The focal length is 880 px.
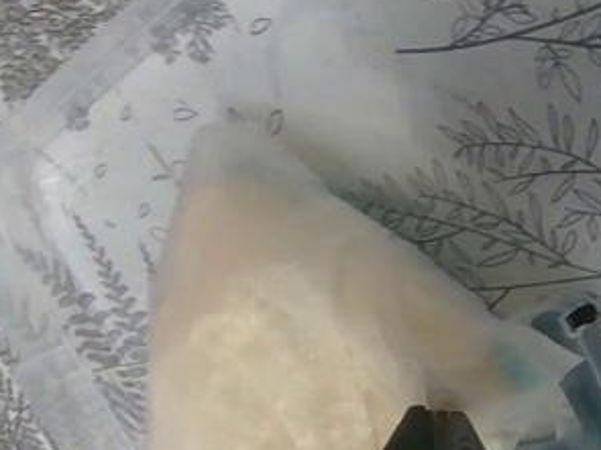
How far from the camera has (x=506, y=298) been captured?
16.6cm

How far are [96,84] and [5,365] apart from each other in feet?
0.429

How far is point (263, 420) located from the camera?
167mm

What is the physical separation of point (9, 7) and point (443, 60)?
4.74 inches

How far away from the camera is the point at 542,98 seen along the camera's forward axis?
14.6 centimetres

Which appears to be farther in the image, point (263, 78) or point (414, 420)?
point (263, 78)

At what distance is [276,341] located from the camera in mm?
165

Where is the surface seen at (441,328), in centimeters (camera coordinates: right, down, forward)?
(2.4, 1.8, 14.9)

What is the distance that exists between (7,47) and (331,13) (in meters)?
0.103

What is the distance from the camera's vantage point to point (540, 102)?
147 millimetres

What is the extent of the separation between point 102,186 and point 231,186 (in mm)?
66

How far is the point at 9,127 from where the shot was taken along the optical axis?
25.1cm

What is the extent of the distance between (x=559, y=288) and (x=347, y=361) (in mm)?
41

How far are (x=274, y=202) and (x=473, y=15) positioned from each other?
5.1 cm

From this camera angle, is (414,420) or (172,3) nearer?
(414,420)

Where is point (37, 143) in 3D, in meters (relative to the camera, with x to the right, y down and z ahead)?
(-0.066, -0.020, 0.245)

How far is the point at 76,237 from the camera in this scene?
25.1 cm

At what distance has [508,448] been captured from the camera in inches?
6.01

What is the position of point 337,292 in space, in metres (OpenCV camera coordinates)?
(0.007, 0.012, 0.157)

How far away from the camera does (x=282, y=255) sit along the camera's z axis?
0.165m

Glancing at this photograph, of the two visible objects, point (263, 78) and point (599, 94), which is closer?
point (599, 94)
